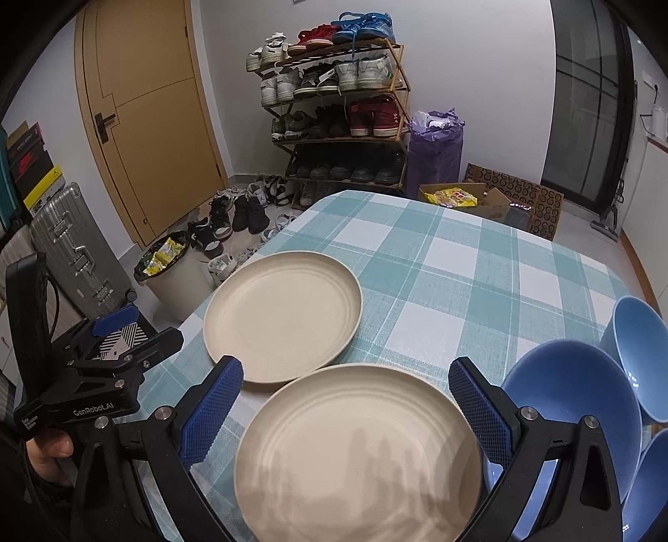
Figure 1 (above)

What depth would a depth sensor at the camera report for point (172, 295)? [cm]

77.1

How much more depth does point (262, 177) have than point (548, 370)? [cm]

139.1

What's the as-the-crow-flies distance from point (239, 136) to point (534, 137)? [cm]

188.5

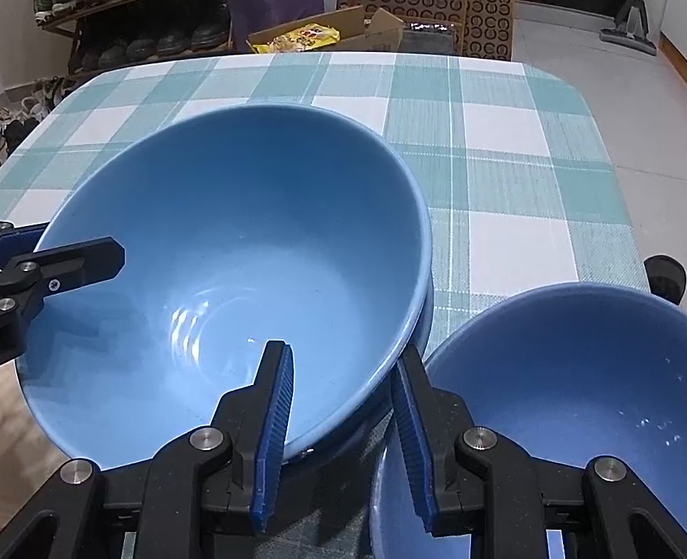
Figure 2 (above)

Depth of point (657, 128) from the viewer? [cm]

106.2

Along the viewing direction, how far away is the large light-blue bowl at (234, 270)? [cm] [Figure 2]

22.3

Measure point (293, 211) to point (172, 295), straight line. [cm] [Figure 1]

85.3

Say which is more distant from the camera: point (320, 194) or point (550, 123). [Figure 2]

point (550, 123)

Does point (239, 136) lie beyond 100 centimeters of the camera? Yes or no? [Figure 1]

Yes.

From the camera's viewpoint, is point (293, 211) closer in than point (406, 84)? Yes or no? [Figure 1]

No.

